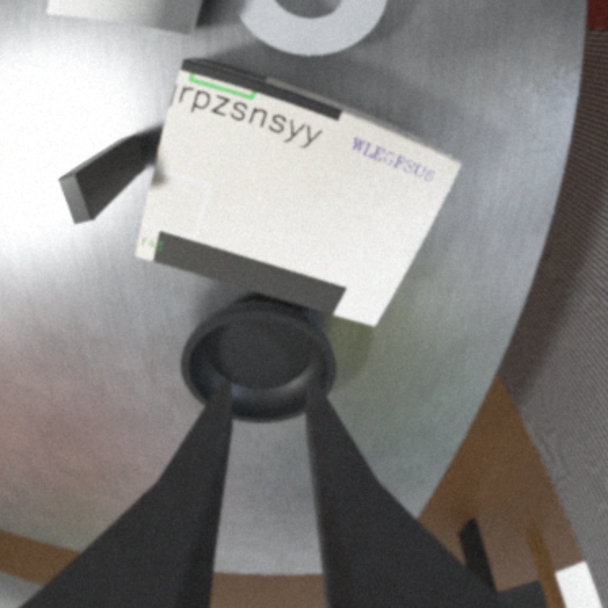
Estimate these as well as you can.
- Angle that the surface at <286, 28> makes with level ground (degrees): 0
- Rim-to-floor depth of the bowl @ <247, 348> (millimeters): 18
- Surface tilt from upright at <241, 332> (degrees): 90
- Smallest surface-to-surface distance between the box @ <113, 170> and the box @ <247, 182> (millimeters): 12
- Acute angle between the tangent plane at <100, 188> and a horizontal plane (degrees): 90
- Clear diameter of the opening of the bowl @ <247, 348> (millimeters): 78
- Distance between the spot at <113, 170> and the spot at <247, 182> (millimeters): 54
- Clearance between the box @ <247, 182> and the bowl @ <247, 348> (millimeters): 18
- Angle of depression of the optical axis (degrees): 55
